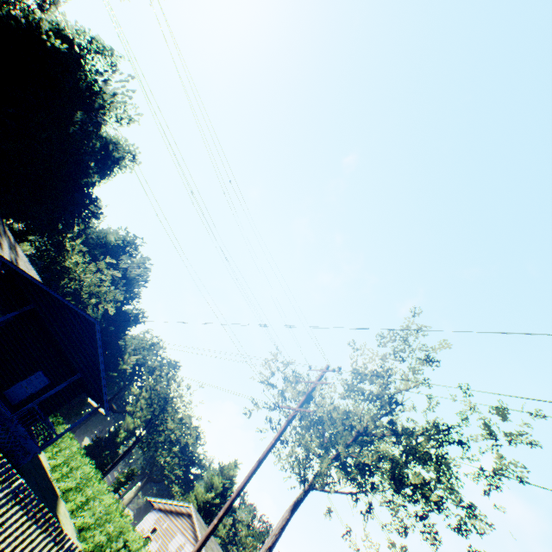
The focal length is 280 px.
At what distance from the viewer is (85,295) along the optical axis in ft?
178

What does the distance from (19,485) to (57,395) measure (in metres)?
16.1

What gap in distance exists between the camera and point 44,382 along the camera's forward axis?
19.8 m

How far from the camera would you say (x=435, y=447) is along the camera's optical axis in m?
18.7

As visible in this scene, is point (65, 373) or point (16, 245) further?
point (16, 245)

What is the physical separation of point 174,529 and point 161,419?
31960 mm

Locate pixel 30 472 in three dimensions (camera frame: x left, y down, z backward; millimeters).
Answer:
(15197, 12153, -17094)

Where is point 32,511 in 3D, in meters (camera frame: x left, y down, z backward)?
(6.69, 6.48, -7.58)

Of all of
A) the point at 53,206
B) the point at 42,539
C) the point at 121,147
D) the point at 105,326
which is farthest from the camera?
the point at 105,326

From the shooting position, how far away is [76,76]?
43281 mm

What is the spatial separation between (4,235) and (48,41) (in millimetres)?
33862

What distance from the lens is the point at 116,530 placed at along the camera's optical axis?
16297 mm

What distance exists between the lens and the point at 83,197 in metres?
50.4

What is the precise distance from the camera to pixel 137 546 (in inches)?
599

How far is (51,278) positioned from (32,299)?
121ft

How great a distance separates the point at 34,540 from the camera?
7523 mm

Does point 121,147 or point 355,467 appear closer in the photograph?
point 355,467

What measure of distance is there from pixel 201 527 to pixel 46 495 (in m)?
16.7

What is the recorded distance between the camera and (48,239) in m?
66.3

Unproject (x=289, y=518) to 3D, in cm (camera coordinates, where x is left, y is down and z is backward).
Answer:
(-80, 1461, -1661)

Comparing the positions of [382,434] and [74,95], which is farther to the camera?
[74,95]

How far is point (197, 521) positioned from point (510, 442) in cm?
2796

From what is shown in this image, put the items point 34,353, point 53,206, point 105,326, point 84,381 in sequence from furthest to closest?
point 105,326 → point 53,206 → point 34,353 → point 84,381
